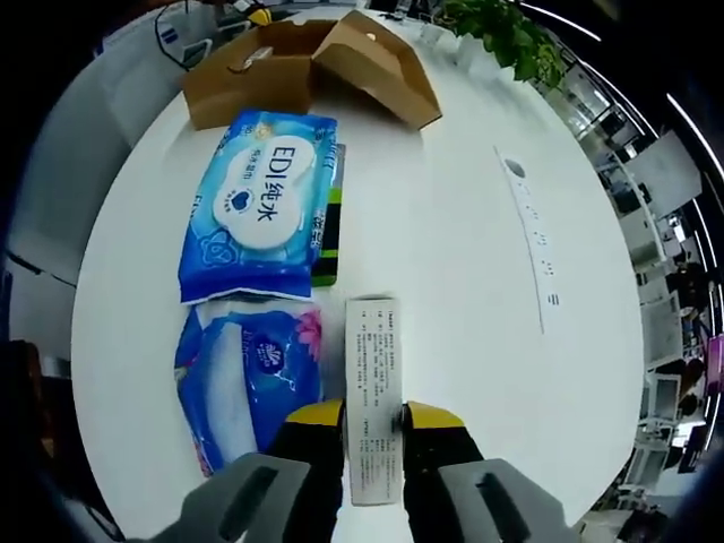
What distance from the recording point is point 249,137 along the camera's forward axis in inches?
6.34

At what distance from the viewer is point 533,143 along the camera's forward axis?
1.187 feet

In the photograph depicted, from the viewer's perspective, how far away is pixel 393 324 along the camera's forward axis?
0.124m

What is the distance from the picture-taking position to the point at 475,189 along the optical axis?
0.254m

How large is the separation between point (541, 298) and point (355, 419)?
25.7 cm

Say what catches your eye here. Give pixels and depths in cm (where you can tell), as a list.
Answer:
- shoe box (306, 68)
- blue tissue pack (243, 379): 9.8 cm
- blue wipes pack (258, 204): 15.1 cm
- narrow white carton (372, 396): 10.6 cm

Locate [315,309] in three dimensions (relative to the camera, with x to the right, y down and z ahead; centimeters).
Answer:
(-3.4, 1.1, 13.9)

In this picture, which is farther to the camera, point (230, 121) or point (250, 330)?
point (230, 121)

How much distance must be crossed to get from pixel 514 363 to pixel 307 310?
20.5 centimetres

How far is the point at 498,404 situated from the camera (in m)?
0.191

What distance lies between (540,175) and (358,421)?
0.466 metres

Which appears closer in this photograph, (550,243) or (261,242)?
(261,242)

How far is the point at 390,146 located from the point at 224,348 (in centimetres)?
25.8

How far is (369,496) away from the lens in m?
0.080

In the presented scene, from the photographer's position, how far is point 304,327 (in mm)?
126

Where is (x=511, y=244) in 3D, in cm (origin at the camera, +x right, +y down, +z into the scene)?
(16.3, -5.4, 24.4)

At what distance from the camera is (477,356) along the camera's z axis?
0.198 metres

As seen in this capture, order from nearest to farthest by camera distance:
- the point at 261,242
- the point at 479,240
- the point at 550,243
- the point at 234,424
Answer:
the point at 234,424
the point at 261,242
the point at 479,240
the point at 550,243
